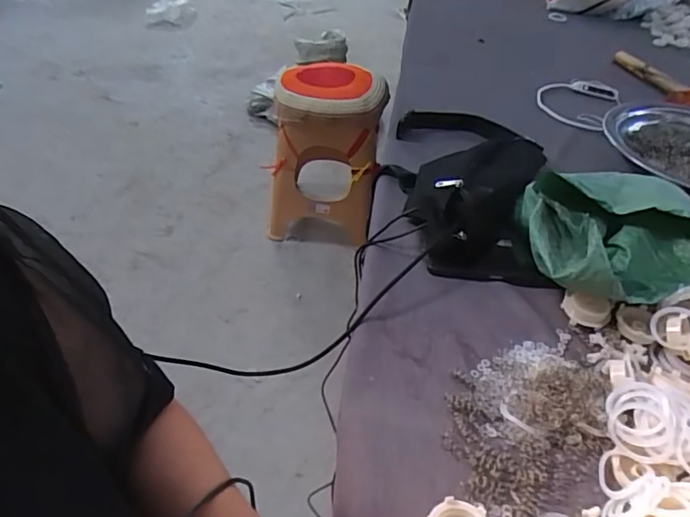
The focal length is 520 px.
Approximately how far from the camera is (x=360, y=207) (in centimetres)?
161.2

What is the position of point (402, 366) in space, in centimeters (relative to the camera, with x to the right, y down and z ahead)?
(6.3, 11.8, 57.3)

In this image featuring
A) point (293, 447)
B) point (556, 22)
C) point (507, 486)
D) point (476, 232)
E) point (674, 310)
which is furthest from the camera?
point (556, 22)

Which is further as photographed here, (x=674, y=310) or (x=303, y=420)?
(x=303, y=420)

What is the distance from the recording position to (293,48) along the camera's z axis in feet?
8.496

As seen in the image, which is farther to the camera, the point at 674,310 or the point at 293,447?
the point at 293,447

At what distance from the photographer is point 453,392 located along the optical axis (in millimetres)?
545

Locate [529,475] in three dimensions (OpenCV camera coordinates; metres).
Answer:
(0.165, 0.195, 0.470)

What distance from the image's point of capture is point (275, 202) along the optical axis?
5.601 feet

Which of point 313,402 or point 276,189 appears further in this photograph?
point 276,189

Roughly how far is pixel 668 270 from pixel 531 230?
0.533 feet

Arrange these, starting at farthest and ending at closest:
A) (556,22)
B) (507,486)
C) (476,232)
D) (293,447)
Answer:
(556,22) → (293,447) → (476,232) → (507,486)

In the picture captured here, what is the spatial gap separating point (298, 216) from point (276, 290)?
0.274m

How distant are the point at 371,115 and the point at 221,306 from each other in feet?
2.309

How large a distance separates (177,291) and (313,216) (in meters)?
0.488

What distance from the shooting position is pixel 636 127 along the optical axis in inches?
37.82

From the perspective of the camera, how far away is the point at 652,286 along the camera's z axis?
2.055 ft

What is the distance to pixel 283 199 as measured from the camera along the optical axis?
1690 mm

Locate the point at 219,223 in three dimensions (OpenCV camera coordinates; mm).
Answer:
(-433, -122, 1811)

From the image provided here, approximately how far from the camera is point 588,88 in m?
1.146

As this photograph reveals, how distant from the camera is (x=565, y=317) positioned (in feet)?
2.081

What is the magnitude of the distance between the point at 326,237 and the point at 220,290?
391mm

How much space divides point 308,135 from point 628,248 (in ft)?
3.335
